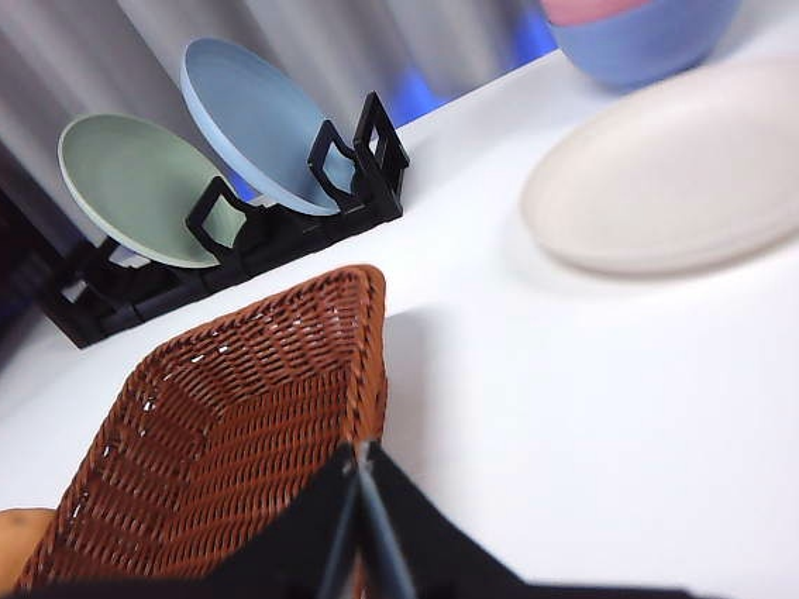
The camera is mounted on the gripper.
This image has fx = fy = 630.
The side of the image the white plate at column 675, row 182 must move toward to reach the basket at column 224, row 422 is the left.
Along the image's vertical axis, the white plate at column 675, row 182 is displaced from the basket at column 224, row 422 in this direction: up.
